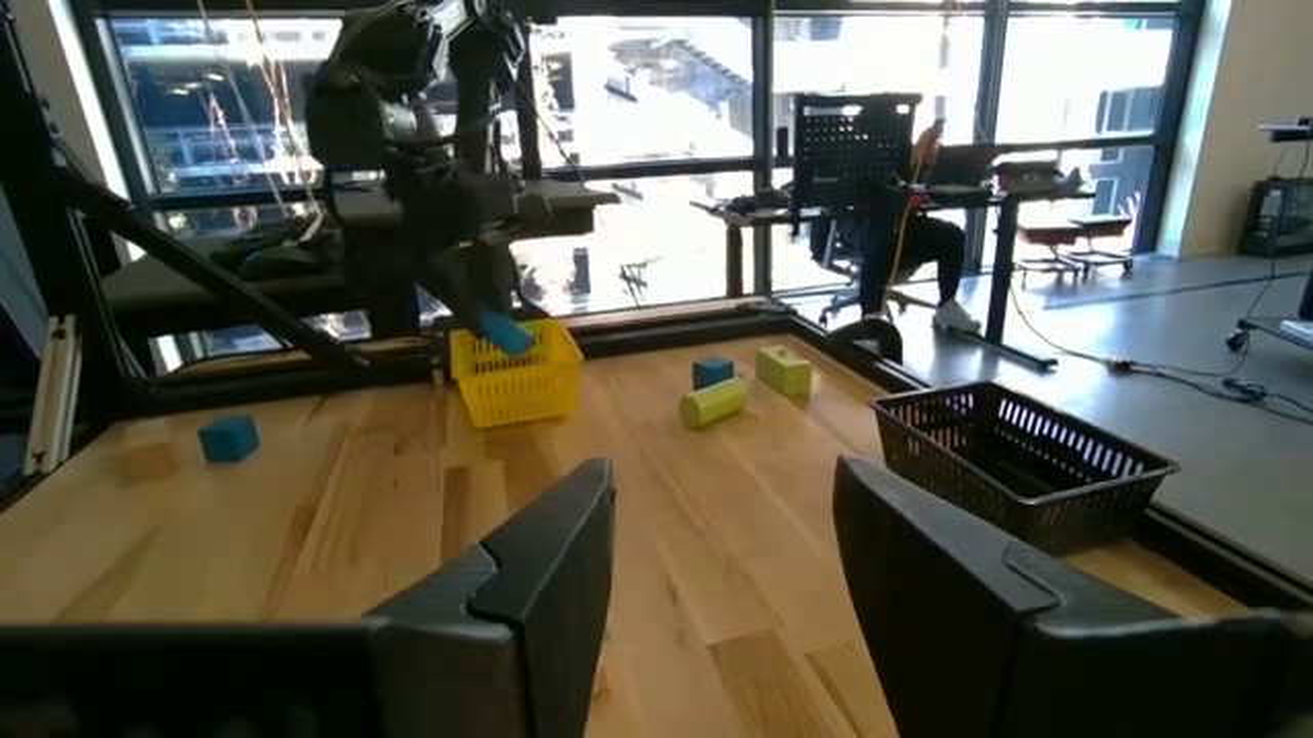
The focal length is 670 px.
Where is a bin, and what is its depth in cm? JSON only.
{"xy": [513, 382], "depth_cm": 58.5}
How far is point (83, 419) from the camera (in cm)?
63.1
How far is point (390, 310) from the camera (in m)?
0.960
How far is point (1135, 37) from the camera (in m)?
4.082
